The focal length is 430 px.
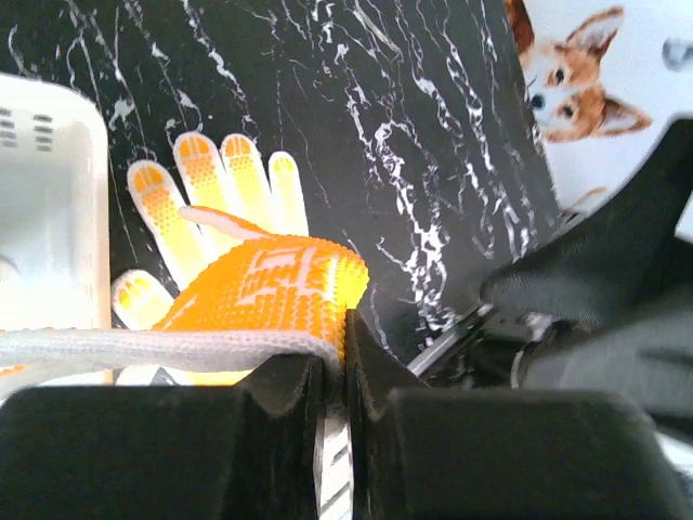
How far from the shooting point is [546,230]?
0.548 m

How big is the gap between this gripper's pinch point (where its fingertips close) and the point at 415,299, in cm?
27.4

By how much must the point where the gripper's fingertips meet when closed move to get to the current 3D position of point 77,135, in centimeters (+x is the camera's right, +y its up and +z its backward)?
(-11.9, 7.8, -4.4)

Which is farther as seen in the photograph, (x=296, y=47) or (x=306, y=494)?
(x=296, y=47)

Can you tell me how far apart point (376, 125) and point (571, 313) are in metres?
0.249

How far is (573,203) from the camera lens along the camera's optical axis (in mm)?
619

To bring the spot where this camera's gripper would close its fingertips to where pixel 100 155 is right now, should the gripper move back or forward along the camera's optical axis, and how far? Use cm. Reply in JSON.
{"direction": "forward", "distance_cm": 3.6}

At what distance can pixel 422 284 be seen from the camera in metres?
0.418

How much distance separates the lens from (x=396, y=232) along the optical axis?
398mm

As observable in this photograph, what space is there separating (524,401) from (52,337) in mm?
110

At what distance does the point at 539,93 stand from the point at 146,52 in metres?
0.520

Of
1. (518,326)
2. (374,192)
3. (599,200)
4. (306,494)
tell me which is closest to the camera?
(306,494)

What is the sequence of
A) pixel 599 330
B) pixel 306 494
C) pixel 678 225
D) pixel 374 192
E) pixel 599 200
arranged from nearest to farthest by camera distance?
pixel 306 494
pixel 599 330
pixel 678 225
pixel 374 192
pixel 599 200

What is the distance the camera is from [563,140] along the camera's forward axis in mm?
588

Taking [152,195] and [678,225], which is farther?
[152,195]

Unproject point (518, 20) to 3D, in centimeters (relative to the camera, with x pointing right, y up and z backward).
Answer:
(24.1, 32.6, -56.2)

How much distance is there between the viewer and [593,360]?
128 millimetres

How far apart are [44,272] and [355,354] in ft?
0.737

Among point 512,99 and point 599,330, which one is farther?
point 512,99

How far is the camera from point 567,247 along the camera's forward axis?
0.189m

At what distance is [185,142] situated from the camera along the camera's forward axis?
283mm

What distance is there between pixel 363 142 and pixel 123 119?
19.3 cm

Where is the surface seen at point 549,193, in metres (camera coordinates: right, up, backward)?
(0.276, 0.092, -0.551)

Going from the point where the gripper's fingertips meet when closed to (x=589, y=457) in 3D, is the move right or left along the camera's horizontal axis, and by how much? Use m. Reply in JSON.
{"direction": "right", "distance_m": 0.019}

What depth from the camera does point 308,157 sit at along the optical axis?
34.4cm

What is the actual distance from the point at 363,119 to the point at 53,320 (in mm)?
280

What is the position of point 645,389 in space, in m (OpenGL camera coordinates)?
(0.095, -0.039, -0.129)
